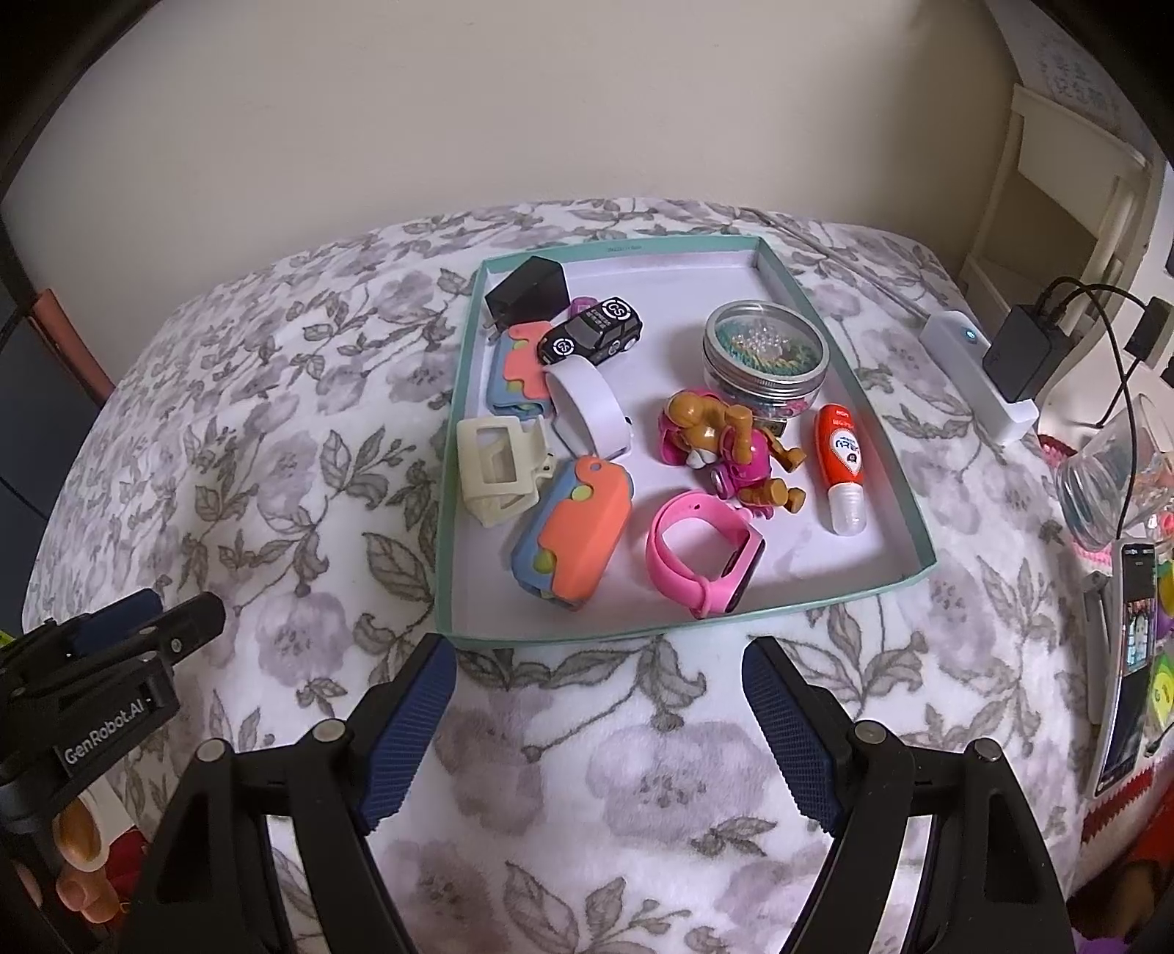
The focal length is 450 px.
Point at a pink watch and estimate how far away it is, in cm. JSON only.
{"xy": [706, 597], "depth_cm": 16.4}
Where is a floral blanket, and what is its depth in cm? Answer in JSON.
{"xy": [596, 800], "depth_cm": 16.4}
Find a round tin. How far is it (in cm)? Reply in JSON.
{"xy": [764, 356], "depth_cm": 20.9}
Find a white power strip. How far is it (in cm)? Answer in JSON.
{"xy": [952, 339], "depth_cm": 24.4}
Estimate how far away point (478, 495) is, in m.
0.203
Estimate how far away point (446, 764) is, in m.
0.175
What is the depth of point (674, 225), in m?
0.372
